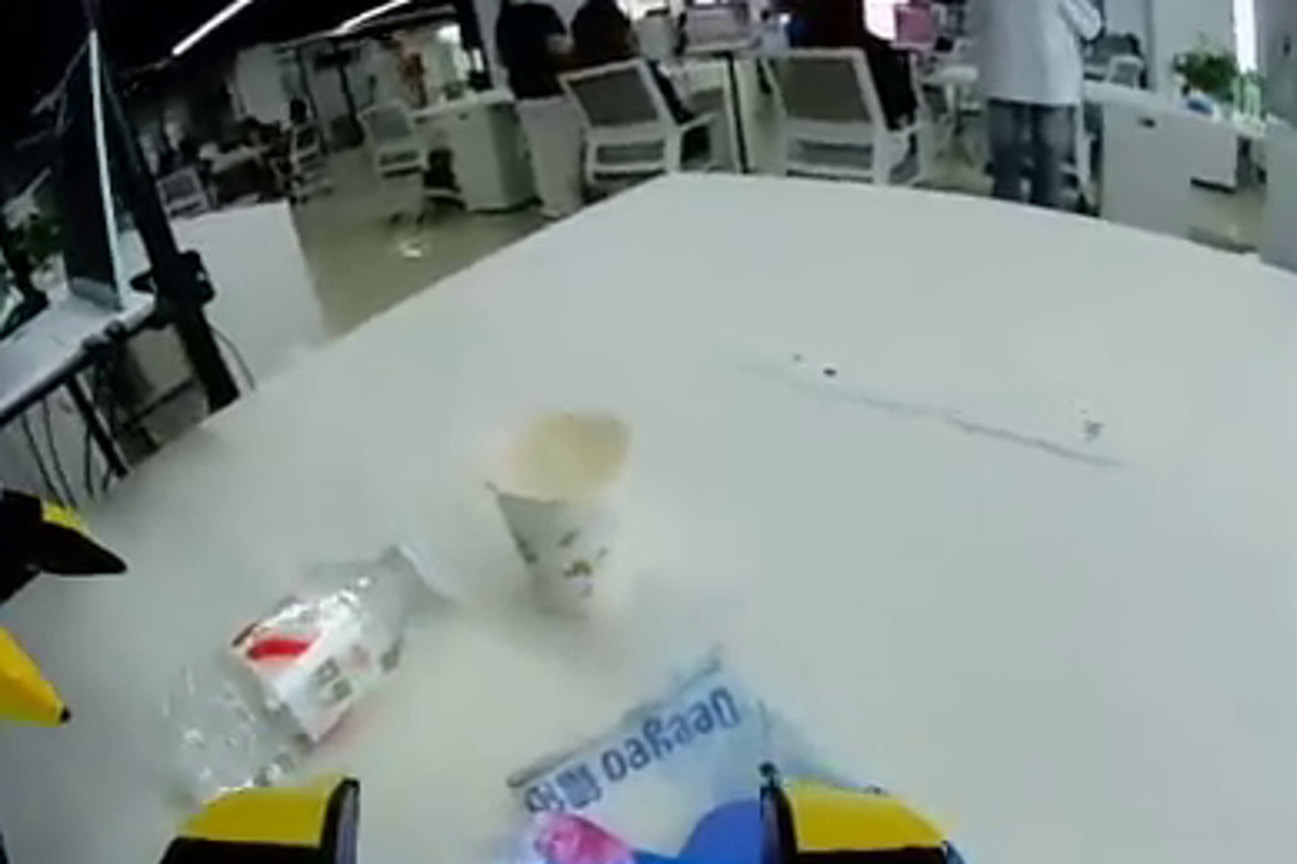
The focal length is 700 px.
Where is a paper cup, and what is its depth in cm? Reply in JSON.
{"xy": [561, 468], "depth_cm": 34.5}
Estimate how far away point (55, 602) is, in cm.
44.4
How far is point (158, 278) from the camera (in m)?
0.64
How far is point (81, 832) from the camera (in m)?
0.27
